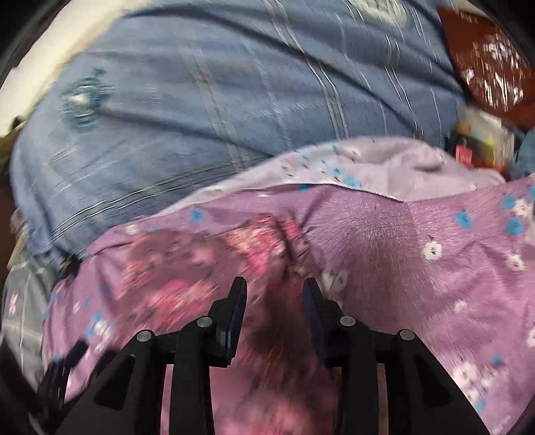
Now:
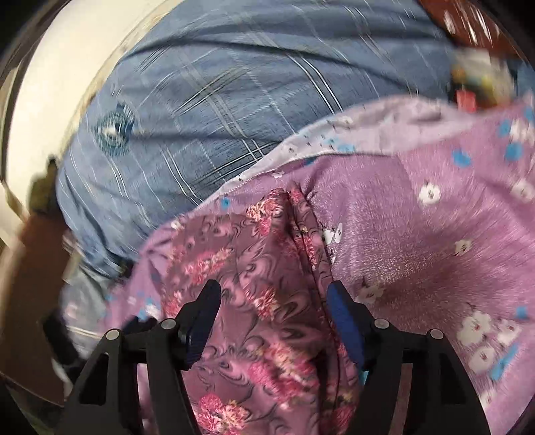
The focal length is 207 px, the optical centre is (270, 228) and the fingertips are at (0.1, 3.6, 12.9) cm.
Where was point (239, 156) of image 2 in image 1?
[222, 162]
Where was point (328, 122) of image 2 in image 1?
[333, 149]
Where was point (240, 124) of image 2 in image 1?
[232, 126]
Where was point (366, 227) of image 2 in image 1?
[370, 279]
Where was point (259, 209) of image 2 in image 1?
[248, 239]
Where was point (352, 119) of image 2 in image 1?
[359, 151]
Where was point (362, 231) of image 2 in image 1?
[366, 282]
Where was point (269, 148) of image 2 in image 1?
[258, 161]
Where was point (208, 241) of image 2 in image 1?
[180, 267]
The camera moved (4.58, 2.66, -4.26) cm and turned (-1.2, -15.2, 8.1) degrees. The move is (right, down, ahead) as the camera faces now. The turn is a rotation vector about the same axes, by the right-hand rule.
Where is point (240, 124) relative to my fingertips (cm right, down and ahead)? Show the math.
Match in image 1: (232, 126)
Lens distortion: large, but it mostly cancels out here
Without the rotation = (232, 126) rotated by (1.2, 15.2, -8.1) degrees = (273, 125)
Disparity in x = 273 - 240 = 33 px
Pixels from centre = 273 - 270 = 3 px
Depth = (focal length * move right - pixels from centre * move ahead) / disparity = (207 * 4.58 - 3 * (-4.26)) / 33 = (948.06 - (-12.78)) / 33 = 960.84 / 33 = 29.1 cm
Right of the camera ≈ -4.6 cm
Down from the camera ≈ -16.1 cm
Offset = (right, down, depth) - fingertips = (-4.6, -16.1, 29.1) - (0.1, 3.6, 12.9) = (-4.7, -19.7, 16.2) cm
Would the fingertips close on that exact spot? no
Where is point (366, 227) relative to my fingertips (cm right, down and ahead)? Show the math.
Match in image 1: (370, 279)
Lens distortion: too large to triangulate
Estimated depth ≈ 16.6 cm
Right of the camera ≈ 8.4 cm
Down from the camera ≈ 0.0 cm
Offset = (right, down, depth) - fingertips = (8.4, 0.0, 16.6) - (0.1, 3.6, 12.9) = (8.3, -3.6, 3.7) cm
Would the fingertips close on that exact spot? no
